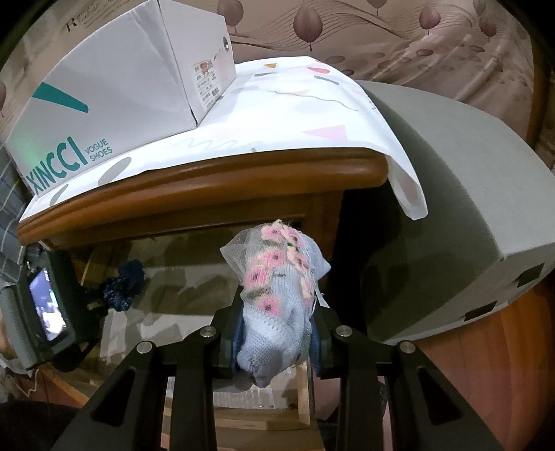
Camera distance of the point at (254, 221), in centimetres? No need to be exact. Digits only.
19
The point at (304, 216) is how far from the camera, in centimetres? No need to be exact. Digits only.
19
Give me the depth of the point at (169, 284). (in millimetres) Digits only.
312
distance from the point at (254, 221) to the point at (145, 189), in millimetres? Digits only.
98
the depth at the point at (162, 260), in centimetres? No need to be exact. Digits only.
34
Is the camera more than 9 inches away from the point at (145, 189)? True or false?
false
